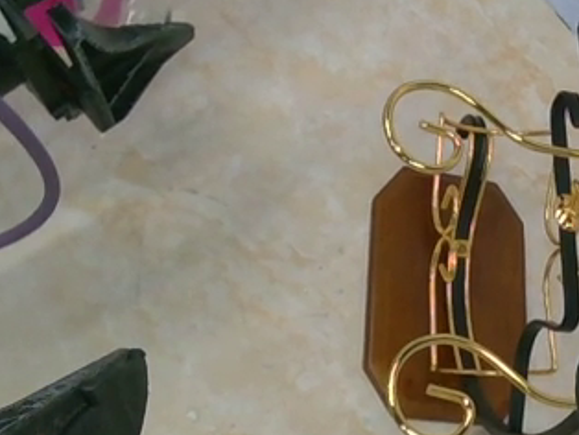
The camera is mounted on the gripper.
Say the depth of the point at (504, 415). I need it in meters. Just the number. 0.551
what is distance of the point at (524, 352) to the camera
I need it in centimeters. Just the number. 44.2
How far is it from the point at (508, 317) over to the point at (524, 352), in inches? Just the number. 5.7
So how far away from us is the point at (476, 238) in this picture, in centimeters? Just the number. 60.6
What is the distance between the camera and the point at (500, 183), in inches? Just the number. 25.5
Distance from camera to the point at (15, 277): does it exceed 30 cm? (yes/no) yes
